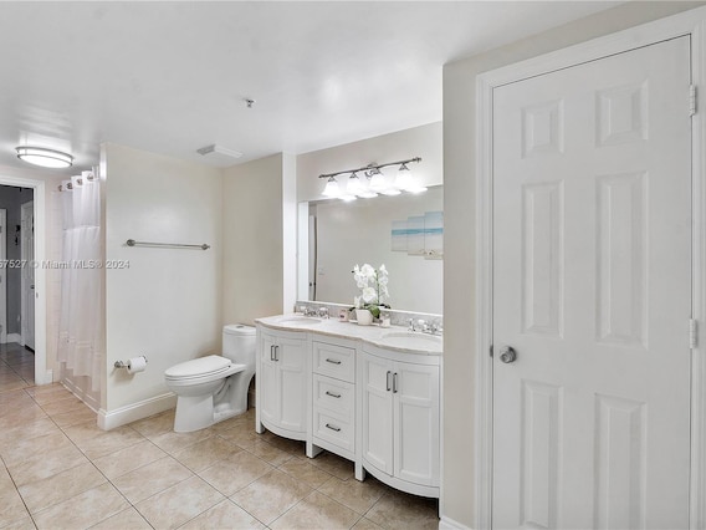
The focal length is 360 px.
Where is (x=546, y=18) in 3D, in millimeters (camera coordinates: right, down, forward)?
(748, -952, 1375)

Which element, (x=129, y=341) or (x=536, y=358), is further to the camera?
(x=129, y=341)

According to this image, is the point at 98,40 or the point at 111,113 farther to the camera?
the point at 111,113

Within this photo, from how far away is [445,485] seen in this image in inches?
67.6

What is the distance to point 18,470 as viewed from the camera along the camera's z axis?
7.77 feet

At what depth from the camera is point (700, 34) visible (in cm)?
116

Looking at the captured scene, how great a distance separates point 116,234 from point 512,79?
3.03 m

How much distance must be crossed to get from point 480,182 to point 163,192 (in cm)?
282

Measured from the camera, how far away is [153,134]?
2.76m

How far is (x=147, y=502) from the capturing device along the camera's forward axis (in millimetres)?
2045

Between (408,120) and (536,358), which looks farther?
(408,120)

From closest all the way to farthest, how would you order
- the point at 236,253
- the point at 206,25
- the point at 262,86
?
the point at 206,25 → the point at 262,86 → the point at 236,253

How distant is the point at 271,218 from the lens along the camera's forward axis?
10.6 ft

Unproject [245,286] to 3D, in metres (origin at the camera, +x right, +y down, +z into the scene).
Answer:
(-1.01, 0.21, 3.50)

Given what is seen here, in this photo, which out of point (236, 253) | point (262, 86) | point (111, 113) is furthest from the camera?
point (236, 253)

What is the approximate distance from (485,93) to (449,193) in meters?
0.46

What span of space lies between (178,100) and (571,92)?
203 centimetres

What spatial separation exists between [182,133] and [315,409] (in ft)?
7.13

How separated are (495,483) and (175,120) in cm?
277

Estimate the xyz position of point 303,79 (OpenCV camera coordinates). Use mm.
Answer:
(-248, -953, 1881)

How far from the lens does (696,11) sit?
1.16 meters

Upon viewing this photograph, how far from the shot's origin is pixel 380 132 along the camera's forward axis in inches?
103

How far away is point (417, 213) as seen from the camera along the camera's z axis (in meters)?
2.53
